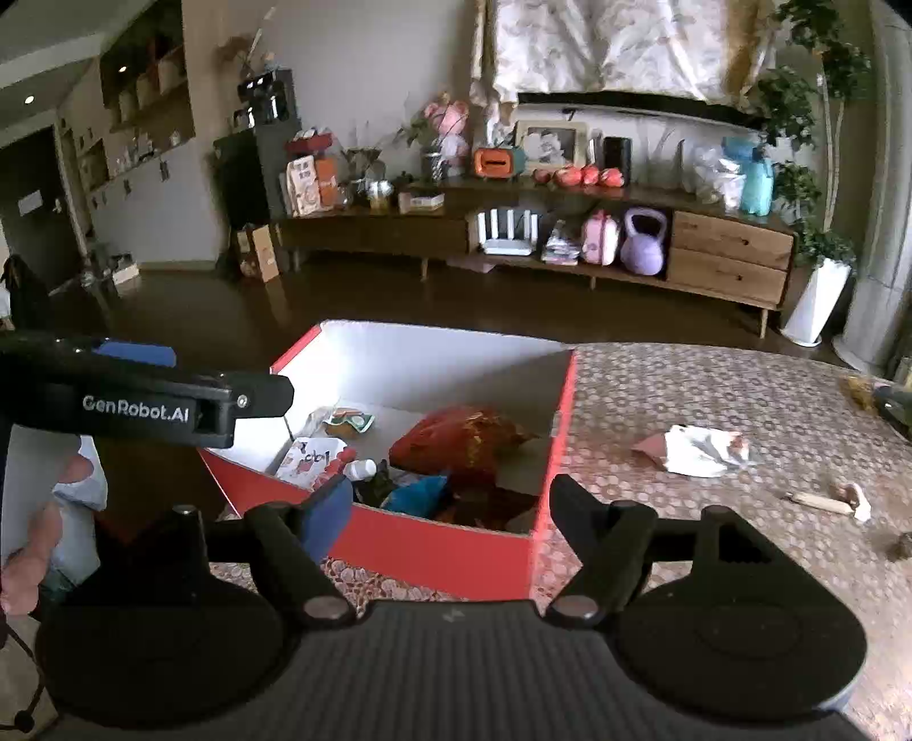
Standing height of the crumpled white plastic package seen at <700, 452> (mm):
48
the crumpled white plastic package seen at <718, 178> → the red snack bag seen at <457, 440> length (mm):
1525
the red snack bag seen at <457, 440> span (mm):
113
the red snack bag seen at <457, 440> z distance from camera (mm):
370
